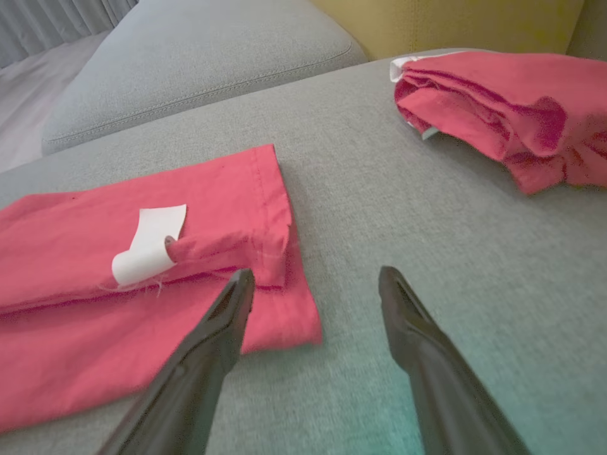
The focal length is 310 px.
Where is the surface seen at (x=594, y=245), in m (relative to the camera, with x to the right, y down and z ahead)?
(0.138, 0.008, 0.139)

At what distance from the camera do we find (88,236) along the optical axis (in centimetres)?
17.0

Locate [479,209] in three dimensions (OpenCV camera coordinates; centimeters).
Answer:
(9.3, -1.0, 16.3)

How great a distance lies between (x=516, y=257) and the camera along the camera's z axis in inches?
5.55

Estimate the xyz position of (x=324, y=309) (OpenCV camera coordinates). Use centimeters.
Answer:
(0.9, 3.7, 13.7)

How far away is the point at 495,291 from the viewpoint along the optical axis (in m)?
0.13

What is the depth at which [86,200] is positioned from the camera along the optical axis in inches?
7.65

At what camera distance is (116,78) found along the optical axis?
51.5cm

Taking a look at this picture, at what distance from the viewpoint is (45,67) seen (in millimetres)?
2428

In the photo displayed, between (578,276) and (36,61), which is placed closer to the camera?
(578,276)

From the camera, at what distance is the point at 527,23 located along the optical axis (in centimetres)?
44.6

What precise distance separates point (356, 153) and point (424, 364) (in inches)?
6.47

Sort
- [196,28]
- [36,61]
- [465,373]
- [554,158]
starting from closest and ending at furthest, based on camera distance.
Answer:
[465,373] < [554,158] < [196,28] < [36,61]

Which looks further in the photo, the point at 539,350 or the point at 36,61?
the point at 36,61

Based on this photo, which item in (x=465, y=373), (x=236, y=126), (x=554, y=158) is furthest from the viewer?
(x=236, y=126)

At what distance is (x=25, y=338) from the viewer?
140 mm

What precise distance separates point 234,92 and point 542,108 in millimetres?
423

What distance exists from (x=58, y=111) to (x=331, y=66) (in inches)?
17.01

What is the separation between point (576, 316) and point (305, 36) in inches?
21.06

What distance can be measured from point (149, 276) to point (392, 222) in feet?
0.40

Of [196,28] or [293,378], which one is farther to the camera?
[196,28]

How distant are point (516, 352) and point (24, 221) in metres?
0.27

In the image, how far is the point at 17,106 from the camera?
185.0 centimetres
